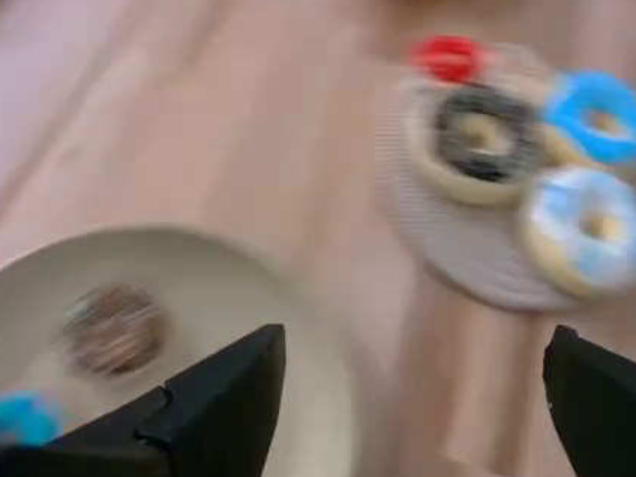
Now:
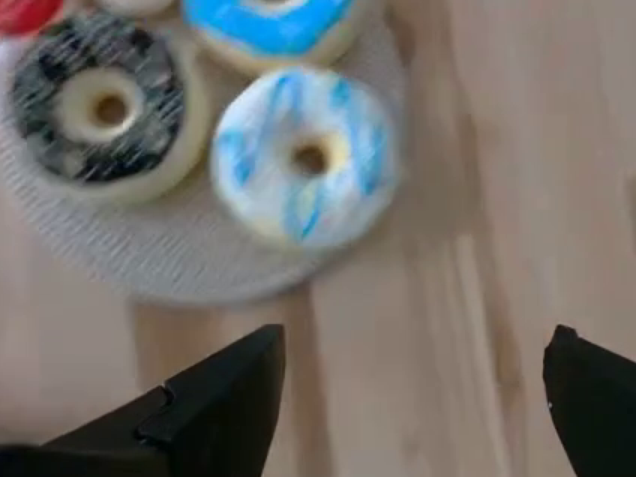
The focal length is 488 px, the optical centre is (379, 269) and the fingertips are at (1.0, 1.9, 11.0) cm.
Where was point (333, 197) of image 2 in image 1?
[611, 255]
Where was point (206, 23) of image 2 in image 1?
[559, 124]
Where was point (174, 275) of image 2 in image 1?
[458, 257]
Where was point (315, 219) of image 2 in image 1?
[593, 261]
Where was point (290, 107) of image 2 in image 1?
[597, 189]
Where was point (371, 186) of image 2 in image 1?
out of view
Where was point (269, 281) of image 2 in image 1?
[519, 296]
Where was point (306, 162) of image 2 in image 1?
[585, 230]
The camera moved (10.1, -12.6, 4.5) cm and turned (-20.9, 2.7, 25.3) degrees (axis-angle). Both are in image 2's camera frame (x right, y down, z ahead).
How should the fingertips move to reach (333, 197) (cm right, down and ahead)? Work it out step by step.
In image 1: (611, 255)
Lens distortion: small
With the camera's turn undone = (611, 255) rotated by (20.9, -2.7, -25.3) degrees = (538, -33)
Disparity in y = -33 - 197 = -230 px
Pixels from centre = -33 - 269 = -302 px
Depth = (focal length * move down - pixels from centre * move ahead) / disparity = (488 * (-12.6) - (-302) * 4.5) / (-230) = (-6148.8 - (-1359)) / (-230) = -4789.8 / (-230) = 20.8 cm
Right of the camera = (x - centre x) * depth / focal length = (333 - 379) * 20.8 / 488 = -2.0 cm
Down from the camera = (y - centre y) * depth / focal length = (197 - 269) * 20.8 / 488 = -3.1 cm
Offset = (right, down, depth) - fingertips = (-2.0, -3.1, 20.8) - (1.0, 1.9, 11.0) = (-3.0, -5.0, 9.8) cm
Is that point where the fingertips would close? no
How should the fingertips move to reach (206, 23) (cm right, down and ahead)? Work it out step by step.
In image 1: (559, 124)
Lens distortion: small
With the camera's turn undone = (559, 124) rotated by (20.9, -2.7, -25.3) degrees = (432, -174)
Disparity in x = 432 - 206 = 226 px
Pixels from centre = 432 - 379 = 53 px
Depth = (focal length * move right - pixels from centre * move ahead) / disparity = (488 * 10.1 - 53 * 4.5) / 226 = (4928.8 - 238.5) / 226 = 4690.3 / 226 = 20.8 cm
Right of the camera: about -7.5 cm
Down from the camera: about -10.6 cm
Offset = (right, down, depth) - fingertips = (-7.5, -10.6, 20.8) - (1.0, 1.9, 11.0) = (-8.5, -12.5, 9.8) cm
Is that point where the fingertips would close? no
